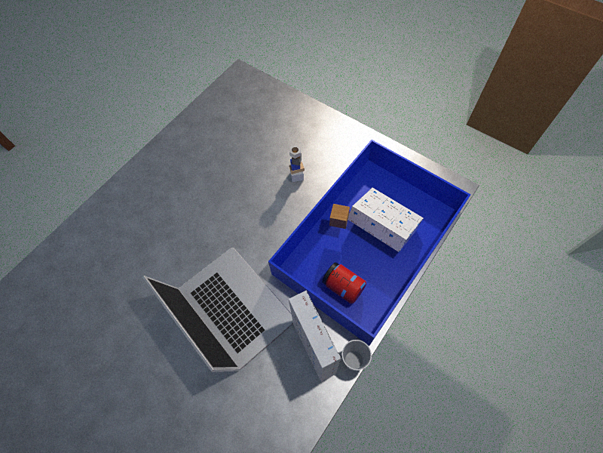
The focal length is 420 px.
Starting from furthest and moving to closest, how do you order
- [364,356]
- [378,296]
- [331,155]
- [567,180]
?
[567,180]
[331,155]
[378,296]
[364,356]

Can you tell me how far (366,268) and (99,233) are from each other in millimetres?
974

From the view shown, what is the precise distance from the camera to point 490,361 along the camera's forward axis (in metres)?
2.08

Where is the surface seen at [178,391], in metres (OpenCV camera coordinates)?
(-0.377, 0.504, 1.287)

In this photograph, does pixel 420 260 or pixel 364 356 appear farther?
pixel 420 260

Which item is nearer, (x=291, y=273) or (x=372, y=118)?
(x=291, y=273)

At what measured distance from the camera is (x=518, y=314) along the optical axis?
7.131 feet

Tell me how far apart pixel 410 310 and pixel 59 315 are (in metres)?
1.60

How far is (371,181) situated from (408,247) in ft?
0.96

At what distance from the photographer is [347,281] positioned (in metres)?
1.33

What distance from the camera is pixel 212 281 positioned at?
1429mm

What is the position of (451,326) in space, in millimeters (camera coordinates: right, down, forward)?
(772, 512, 2157)

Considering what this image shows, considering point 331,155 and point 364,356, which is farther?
point 331,155

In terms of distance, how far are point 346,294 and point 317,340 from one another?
0.974 feet

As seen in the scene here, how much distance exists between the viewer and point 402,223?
4.642 feet

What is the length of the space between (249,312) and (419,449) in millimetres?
1153

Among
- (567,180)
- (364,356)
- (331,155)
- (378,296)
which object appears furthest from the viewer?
(567,180)

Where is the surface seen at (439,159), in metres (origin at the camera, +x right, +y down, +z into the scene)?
(0.861, -0.415, 2.616)

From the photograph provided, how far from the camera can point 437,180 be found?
4.830ft

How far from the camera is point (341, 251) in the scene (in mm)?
1475

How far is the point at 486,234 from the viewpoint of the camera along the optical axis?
2.38 metres

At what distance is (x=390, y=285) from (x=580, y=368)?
1332 mm

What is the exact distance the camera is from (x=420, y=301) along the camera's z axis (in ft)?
7.28
